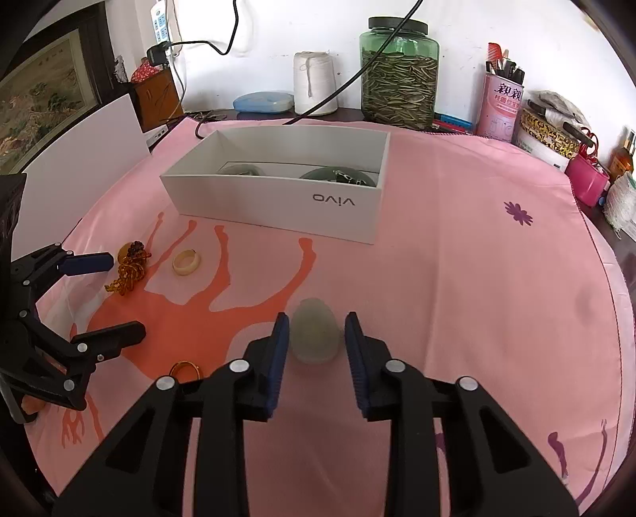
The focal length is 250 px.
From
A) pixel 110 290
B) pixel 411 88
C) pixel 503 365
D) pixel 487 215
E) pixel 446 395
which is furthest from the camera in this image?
pixel 411 88

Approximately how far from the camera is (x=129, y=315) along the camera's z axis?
5.47 inches

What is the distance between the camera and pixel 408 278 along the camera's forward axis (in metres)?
0.144

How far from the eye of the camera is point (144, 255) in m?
0.165

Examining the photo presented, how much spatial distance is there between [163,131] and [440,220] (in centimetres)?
59.2

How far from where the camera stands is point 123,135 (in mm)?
275

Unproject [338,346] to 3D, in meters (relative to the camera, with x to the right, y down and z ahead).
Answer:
(0.011, 0.045, 0.121)

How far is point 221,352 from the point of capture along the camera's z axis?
12.3cm

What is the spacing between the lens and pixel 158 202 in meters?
0.231

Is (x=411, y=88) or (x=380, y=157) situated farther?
(x=411, y=88)

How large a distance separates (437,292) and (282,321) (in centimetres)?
9.4

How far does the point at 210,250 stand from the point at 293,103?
0.360m

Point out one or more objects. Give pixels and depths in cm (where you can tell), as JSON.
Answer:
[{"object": "pale green jade pendant", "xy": [314, 336], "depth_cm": 12.4}, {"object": "white board", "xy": [79, 139]}]

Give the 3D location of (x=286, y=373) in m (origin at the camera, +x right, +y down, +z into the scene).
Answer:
(-0.015, 0.057, 0.114)

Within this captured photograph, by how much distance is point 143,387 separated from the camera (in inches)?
4.18

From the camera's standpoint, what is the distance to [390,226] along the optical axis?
17.4 centimetres

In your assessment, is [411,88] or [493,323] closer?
[493,323]

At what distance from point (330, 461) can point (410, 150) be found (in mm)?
296
